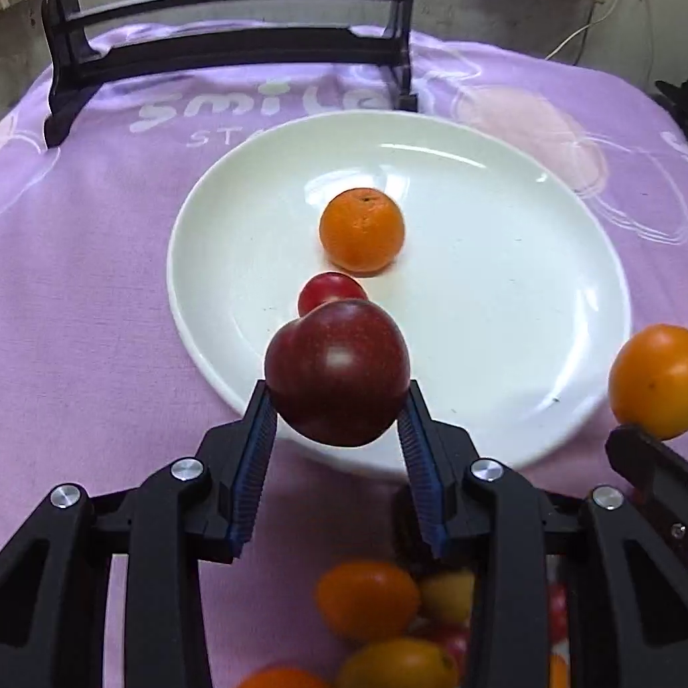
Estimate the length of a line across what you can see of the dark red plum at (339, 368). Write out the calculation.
Actual size ≈ 4.0 cm
Edge pixels: (299, 433), (379, 306)
Size in pixels = sqrt((379 - 299)^2 + (433 - 306)^2) = 150 px
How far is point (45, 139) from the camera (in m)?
0.311
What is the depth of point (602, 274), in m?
0.209
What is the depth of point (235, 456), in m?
0.084
